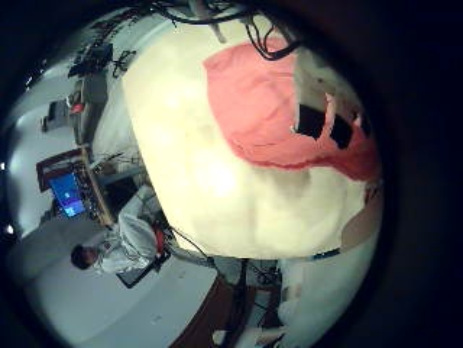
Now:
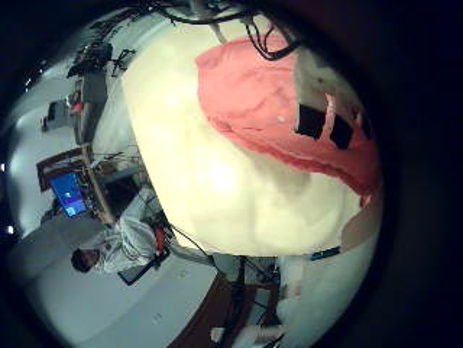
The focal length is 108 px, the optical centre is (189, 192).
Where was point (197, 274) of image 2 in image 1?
[197, 276]
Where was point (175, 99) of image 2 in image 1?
[176, 100]
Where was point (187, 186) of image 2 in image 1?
[187, 187]
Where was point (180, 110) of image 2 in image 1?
[180, 112]
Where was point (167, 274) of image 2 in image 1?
[166, 275]
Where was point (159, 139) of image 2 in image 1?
[160, 141]
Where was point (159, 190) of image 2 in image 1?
[160, 191]
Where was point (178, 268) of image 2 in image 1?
[178, 270]
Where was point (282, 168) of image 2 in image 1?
[283, 171]
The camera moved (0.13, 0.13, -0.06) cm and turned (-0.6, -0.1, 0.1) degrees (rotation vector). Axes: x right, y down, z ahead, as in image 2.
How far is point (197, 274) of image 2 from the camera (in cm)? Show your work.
Same point in image 1: (197, 276)
Lens distortion: too large to triangulate
Estimated depth: about 147.3 cm
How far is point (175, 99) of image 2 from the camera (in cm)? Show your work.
Same point in image 1: (176, 100)
Lens distortion: too large to triangulate
Estimated depth: about 20.8 cm
